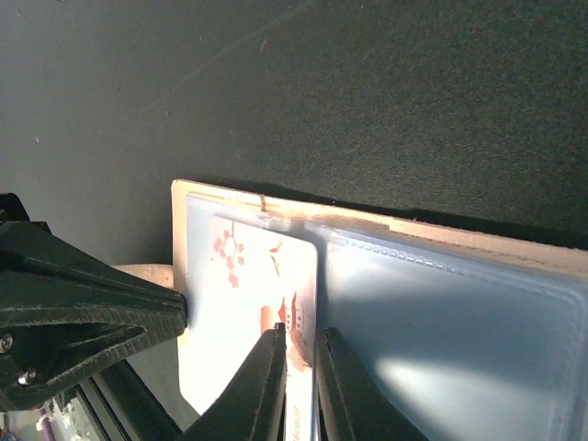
The surface at (x=66, y=146) vs the surface at (x=139, y=140): is the first one nearer the camera?
no

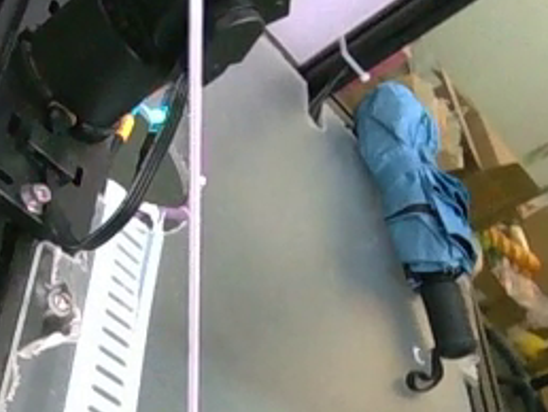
The surface at (x=300, y=292) vs the surface at (x=66, y=7): is the first one nearer the camera?
no

